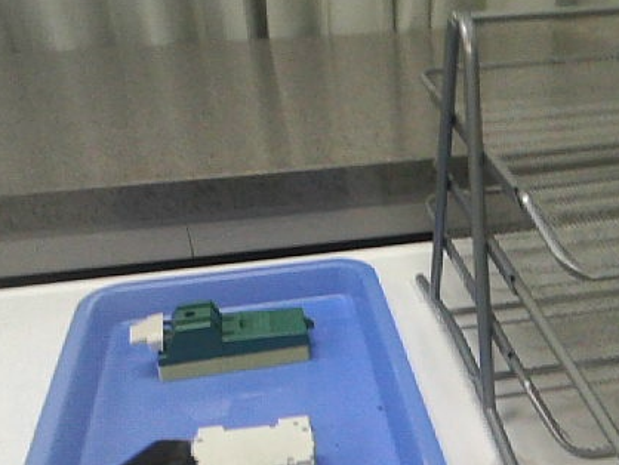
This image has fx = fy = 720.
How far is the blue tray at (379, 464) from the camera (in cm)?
48.6
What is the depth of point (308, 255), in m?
0.769
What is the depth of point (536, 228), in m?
0.407
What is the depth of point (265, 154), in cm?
75.0
